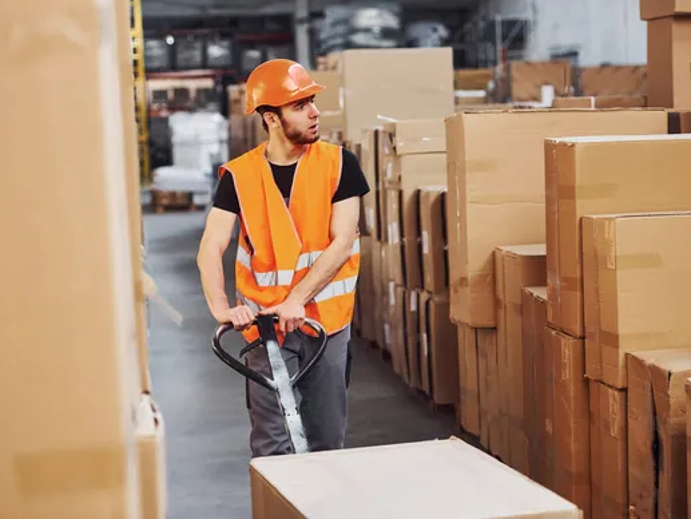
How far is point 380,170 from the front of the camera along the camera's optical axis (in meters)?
6.96

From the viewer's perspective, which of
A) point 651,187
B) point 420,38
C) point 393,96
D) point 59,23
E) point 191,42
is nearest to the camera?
point 59,23

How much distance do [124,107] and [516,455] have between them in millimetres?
3441

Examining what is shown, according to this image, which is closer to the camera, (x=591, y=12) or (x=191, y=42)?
(x=591, y=12)

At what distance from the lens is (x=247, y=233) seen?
3750mm

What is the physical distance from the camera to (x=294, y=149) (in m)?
3.75

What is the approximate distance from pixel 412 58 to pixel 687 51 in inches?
87.6

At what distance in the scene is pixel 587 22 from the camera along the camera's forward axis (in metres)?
18.1

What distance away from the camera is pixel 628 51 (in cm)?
1632

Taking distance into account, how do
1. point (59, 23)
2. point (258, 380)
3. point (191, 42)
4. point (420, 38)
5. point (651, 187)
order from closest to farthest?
point (59, 23) → point (258, 380) → point (651, 187) → point (420, 38) → point (191, 42)

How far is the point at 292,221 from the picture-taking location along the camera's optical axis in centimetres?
370

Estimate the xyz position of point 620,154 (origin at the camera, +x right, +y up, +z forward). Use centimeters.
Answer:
(86, 33, 355)

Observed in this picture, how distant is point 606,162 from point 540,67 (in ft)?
33.6

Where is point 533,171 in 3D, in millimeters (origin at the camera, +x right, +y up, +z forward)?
(808, 375, 4839)

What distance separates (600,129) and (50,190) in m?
3.97

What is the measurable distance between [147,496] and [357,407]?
4.85 m

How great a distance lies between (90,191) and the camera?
1.30 m

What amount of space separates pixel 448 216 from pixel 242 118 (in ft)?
42.0

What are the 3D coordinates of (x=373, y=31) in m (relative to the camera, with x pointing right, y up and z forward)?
(0.51, 4.14, 20.48)

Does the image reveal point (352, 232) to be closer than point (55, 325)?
No

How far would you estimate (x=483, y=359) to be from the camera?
5137 mm

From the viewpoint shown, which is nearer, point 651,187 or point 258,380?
point 258,380

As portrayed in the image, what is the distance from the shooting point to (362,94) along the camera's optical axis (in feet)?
26.1
